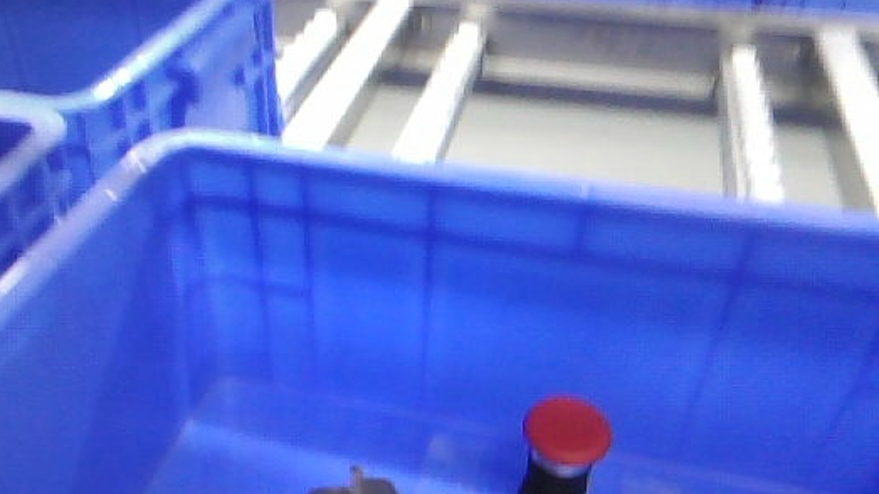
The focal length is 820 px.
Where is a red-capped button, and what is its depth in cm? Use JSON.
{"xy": [567, 427], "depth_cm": 36.0}
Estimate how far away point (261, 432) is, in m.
0.454
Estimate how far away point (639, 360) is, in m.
0.393
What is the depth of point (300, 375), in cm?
46.8
